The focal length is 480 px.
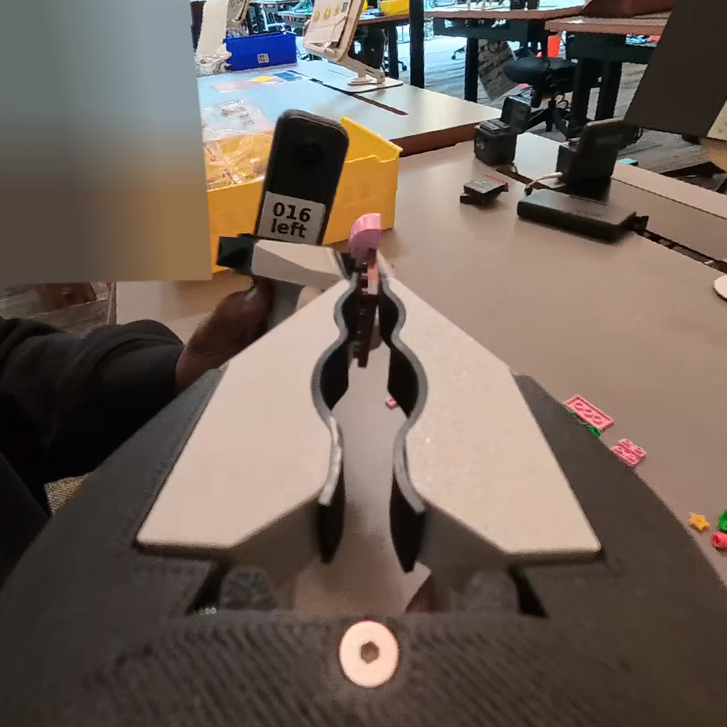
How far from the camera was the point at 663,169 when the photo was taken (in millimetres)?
2493

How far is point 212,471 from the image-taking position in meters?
0.08

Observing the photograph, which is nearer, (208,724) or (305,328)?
(208,724)

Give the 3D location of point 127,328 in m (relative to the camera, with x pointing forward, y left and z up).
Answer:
(0.364, 0.178, 0.029)

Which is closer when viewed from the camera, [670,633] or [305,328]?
[670,633]

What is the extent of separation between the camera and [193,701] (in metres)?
0.05

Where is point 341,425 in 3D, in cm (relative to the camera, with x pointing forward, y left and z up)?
(36.8, 1.6, -4.3)

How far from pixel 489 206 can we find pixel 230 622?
2.208ft

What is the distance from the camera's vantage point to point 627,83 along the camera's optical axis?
3.96m

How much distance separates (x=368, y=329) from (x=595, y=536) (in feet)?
0.29

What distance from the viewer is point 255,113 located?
0.66 meters

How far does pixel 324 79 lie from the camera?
1424 millimetres

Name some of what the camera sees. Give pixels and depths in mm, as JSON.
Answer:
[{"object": "yellow bin", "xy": [366, 178], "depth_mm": 553}]

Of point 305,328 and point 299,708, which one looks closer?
point 299,708

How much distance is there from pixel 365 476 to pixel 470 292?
0.25 metres

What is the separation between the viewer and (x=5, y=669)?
0.06 meters

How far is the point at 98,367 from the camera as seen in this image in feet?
1.08

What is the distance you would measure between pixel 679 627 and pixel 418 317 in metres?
0.07
